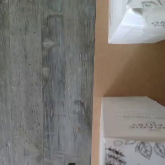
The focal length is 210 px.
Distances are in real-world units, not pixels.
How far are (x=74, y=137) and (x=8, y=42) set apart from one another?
0.206m

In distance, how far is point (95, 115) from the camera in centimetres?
30.7

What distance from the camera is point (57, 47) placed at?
37.2 cm

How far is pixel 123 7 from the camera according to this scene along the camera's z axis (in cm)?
12.9

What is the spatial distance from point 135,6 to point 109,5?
171mm

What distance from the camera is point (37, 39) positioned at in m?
0.372

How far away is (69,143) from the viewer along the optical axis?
15.25 inches

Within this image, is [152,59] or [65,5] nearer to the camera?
[152,59]

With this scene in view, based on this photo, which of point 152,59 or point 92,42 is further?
point 92,42

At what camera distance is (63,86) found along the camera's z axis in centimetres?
37.8

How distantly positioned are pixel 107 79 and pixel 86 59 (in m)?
0.087

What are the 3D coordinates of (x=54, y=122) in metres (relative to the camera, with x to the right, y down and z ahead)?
(-0.050, 0.073, 0.384)

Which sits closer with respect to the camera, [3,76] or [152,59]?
[152,59]

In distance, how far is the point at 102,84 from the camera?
30.1cm

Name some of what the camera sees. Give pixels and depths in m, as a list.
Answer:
- tan board [145, 68]: 0.292 m

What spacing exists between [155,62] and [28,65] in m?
0.216

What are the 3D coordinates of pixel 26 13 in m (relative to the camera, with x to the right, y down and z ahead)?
(-0.096, -0.119, 0.368)

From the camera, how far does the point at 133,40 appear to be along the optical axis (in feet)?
0.819
